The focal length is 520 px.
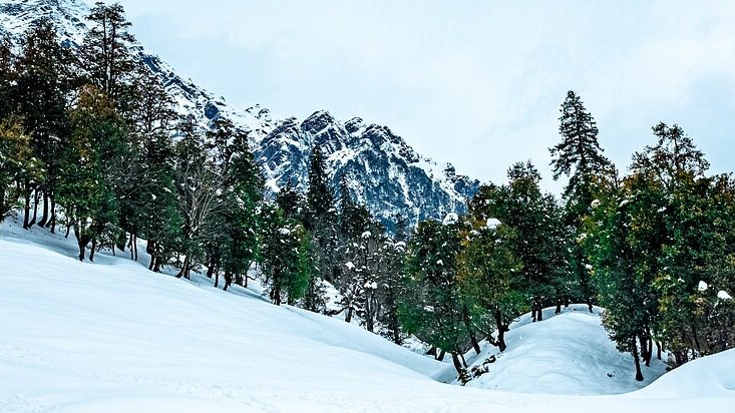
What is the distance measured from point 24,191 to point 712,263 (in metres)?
33.3

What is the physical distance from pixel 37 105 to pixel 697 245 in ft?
118

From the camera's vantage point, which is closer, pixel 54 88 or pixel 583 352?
pixel 583 352

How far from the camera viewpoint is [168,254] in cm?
3793

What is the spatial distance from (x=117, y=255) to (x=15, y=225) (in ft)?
22.1

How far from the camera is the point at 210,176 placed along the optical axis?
36.0 metres

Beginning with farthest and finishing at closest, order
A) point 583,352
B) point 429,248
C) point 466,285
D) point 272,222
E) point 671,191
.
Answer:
1. point 272,222
2. point 429,248
3. point 466,285
4. point 583,352
5. point 671,191

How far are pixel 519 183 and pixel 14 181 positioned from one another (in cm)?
2749

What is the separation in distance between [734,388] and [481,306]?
16.1 m

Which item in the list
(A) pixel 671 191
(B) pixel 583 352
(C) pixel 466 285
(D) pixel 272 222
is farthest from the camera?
(D) pixel 272 222

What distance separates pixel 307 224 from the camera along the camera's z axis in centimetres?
6905

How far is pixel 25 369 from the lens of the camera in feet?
39.9

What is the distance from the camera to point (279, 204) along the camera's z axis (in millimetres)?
53213

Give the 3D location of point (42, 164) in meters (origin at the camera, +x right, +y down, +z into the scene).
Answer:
(-17.40, -2.31, 29.75)

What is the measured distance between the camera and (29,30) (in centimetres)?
3869

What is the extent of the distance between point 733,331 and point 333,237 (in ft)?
191

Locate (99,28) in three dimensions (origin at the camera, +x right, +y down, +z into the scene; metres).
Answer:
(-20.04, -13.53, 40.76)

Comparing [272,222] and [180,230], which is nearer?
[180,230]

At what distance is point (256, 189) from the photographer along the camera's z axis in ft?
145

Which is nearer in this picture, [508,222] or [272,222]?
[508,222]

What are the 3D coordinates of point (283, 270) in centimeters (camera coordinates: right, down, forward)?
(-674, 520, 4398)

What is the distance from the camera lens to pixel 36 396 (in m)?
10.9

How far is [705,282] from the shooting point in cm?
1889
